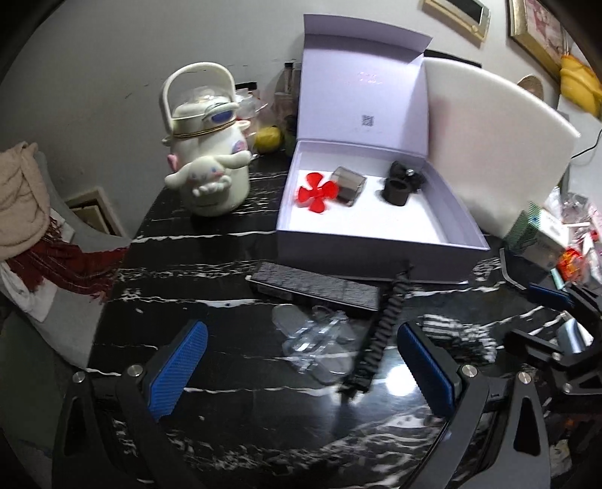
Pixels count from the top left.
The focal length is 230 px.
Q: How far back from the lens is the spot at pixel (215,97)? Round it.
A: around 21cm
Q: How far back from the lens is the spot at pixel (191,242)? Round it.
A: around 26cm
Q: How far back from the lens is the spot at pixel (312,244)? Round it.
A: around 20cm
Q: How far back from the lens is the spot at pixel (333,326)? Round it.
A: around 18cm
